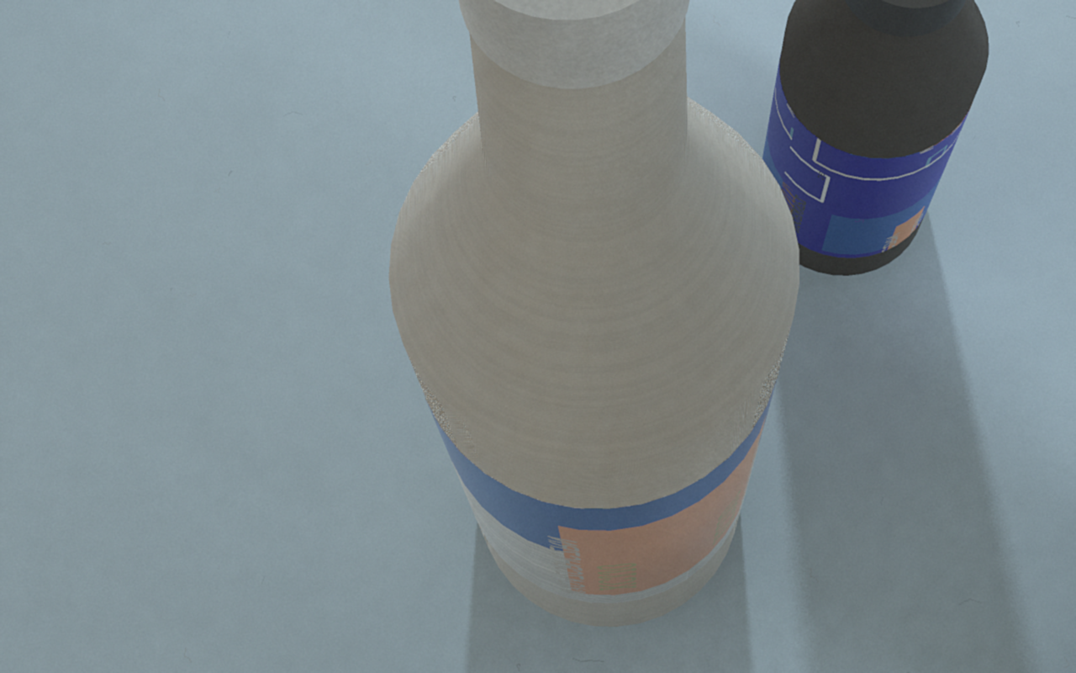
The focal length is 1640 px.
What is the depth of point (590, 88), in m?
0.207
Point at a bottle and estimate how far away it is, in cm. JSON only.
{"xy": [596, 305], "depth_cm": 26.0}
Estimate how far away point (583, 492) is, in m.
0.312
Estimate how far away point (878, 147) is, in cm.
41.2
